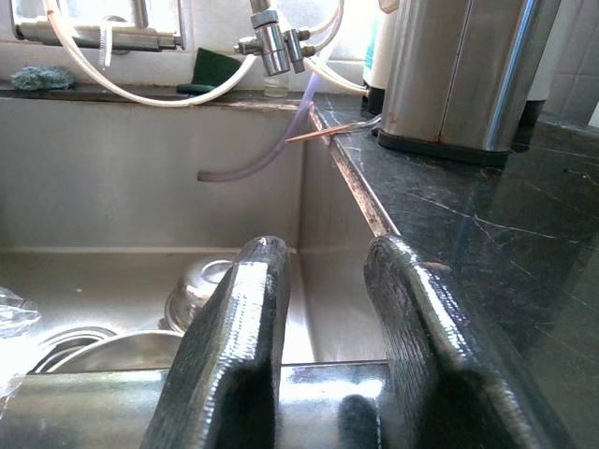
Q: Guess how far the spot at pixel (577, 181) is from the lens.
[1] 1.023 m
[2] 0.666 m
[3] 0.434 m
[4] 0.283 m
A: [4] 0.283 m
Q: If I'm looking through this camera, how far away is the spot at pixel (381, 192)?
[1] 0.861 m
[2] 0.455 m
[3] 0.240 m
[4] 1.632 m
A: [3] 0.240 m
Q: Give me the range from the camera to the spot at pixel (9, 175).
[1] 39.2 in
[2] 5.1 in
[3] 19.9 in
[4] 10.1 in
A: [3] 19.9 in
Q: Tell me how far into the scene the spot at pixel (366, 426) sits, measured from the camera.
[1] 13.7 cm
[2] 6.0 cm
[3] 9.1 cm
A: [3] 9.1 cm
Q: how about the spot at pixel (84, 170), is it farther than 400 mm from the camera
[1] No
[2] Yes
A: [2] Yes
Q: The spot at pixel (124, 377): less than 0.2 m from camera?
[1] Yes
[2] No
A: [1] Yes
